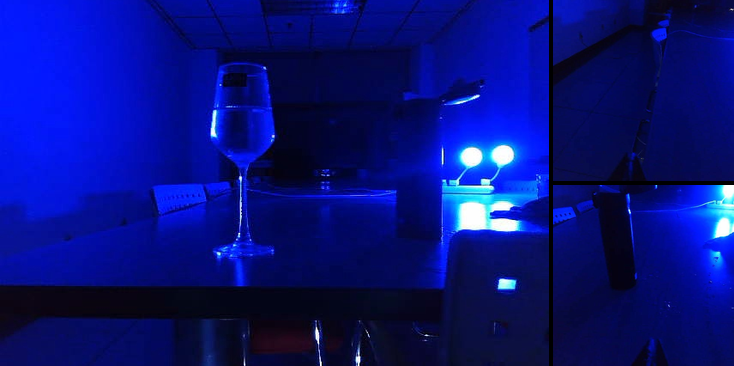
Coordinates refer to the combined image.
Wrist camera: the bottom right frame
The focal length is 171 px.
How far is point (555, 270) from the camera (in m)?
0.492
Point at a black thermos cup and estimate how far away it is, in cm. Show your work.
Pixel: (617, 242)
Edge pixels: (610, 192), (619, 289)
Apparent size = sqrt((619 - 610)^2 + (289 - 192)^2) = 97 px
True size ≈ 20.5 cm
Distance = focal length * true size / apparent size = 171 * 20.5 / 97 = 36.1 cm
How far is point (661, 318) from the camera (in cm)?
32.2
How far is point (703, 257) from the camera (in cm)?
59.0
